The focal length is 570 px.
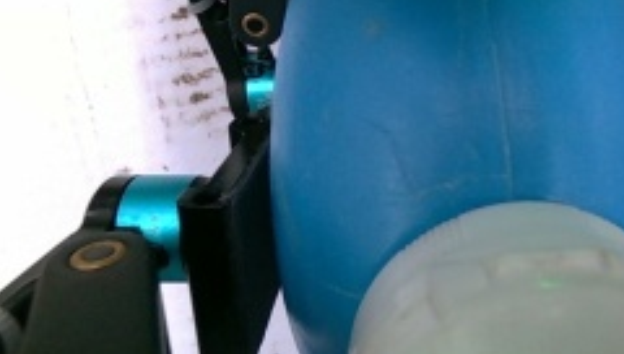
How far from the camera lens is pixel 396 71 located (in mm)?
66

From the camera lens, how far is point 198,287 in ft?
0.274

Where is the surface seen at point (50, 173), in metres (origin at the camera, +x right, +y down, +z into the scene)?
(-0.143, -0.003, 0.342)

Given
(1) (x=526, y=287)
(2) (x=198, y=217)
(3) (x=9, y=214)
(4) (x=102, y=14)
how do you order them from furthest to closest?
(3) (x=9, y=214) > (4) (x=102, y=14) > (2) (x=198, y=217) > (1) (x=526, y=287)

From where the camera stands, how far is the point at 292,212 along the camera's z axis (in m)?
0.078

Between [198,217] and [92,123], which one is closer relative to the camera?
[198,217]

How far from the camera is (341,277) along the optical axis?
74mm

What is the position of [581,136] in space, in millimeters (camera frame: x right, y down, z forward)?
(32, -5, 63)

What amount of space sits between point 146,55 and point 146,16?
0.021 meters

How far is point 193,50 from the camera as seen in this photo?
12.34 inches

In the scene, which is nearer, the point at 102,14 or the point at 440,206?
the point at 440,206

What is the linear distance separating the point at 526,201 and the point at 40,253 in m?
0.343

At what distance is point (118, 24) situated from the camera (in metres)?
0.316

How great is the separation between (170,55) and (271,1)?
0.221m

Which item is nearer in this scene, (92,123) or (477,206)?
(477,206)

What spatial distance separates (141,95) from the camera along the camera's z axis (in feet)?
1.061

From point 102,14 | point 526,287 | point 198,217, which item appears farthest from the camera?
point 102,14

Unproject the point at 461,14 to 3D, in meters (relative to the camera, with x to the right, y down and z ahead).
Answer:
(0.017, -0.019, 0.063)

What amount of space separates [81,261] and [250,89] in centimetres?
5.8

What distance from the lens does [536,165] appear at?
0.207 feet

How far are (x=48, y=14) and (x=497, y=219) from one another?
31.8cm

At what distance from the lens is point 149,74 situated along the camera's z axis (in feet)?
1.050

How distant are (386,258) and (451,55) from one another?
26mm
